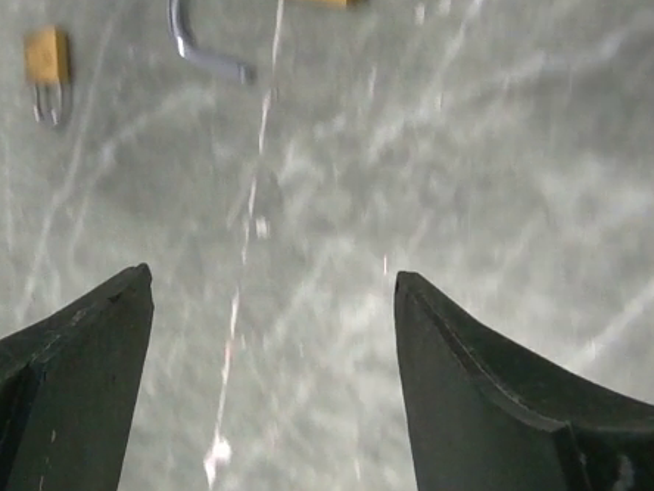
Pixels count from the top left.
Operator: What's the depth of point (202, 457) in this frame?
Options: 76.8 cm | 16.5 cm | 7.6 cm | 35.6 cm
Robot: 35.6 cm
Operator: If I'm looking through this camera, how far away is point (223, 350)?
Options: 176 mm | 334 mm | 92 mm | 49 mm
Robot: 334 mm
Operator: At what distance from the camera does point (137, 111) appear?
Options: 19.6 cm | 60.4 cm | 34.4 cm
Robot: 34.4 cm
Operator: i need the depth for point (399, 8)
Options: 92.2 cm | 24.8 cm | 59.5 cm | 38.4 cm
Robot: 24.8 cm
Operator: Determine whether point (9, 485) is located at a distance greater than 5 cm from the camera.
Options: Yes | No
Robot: Yes
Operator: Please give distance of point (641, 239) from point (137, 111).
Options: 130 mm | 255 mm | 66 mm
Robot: 255 mm
